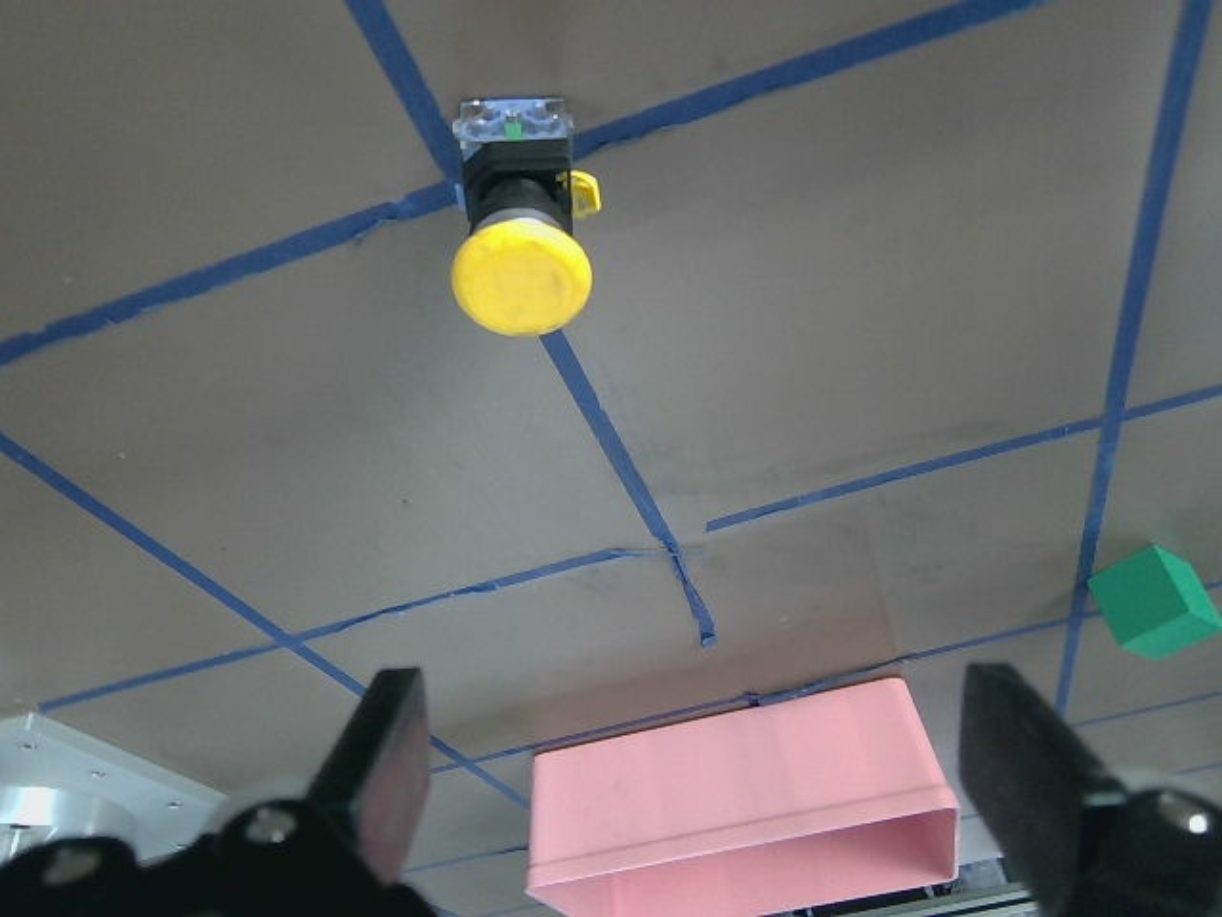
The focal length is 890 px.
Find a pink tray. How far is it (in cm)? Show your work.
Location: (812, 801)
Edge pixels: (532, 857), (942, 775)
Size in pixels = √((942 - 532)² + (857 - 775)²) = 418 px
Physical size ≈ 29.7 cm
Depth = focal length · physical size / size in pixels = 890 · 29.7 / 418 = 63.2 cm
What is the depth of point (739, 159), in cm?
30.4
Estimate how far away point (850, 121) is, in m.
0.296
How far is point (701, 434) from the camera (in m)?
0.422
